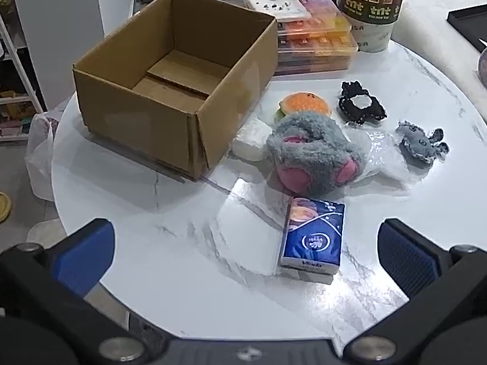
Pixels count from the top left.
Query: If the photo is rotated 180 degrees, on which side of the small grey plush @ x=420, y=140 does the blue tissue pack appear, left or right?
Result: right
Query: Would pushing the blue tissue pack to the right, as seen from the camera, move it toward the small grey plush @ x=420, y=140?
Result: yes
